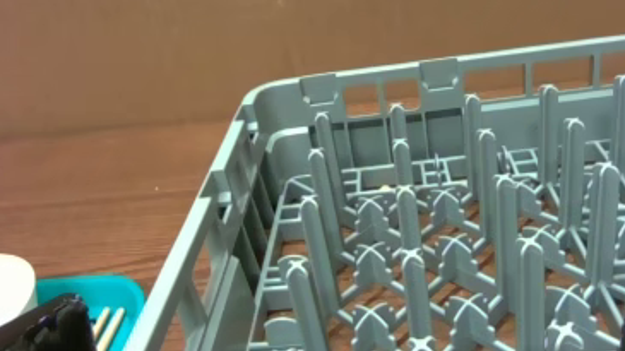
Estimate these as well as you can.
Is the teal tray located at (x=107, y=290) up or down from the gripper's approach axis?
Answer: Down.
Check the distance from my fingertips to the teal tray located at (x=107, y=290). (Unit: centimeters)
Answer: About 34.3 centimeters.
